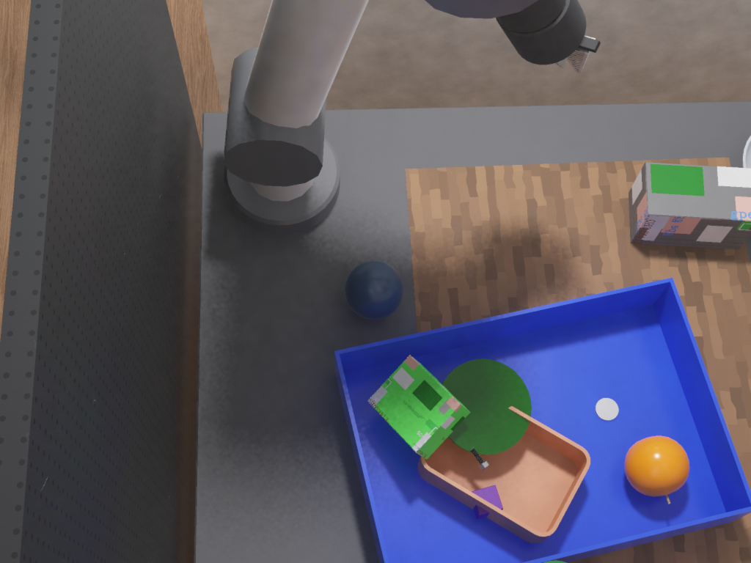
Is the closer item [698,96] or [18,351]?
[18,351]

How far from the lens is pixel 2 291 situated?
191.5 cm

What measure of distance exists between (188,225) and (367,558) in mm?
440

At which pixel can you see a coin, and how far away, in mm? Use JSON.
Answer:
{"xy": [606, 409], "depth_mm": 1212}

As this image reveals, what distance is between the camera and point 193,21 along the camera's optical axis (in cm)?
213.6

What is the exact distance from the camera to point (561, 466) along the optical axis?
3.889 feet

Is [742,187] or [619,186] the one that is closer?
[742,187]

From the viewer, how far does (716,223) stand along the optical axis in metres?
1.232

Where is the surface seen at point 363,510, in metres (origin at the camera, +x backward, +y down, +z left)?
(-1.168, 0.245, 0.013)

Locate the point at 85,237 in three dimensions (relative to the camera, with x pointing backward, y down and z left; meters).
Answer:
(-0.734, -0.030, 0.195)

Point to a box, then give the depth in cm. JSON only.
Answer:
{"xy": [691, 206], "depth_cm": 122.5}

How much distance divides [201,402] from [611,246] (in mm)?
510

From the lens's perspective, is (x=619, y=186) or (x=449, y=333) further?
(x=619, y=186)

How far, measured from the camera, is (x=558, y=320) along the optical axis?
123.1 cm

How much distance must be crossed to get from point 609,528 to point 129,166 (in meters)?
0.634

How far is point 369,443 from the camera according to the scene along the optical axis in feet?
3.908

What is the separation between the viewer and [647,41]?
159.2cm

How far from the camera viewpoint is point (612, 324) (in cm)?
125.2

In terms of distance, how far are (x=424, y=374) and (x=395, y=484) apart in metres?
0.131
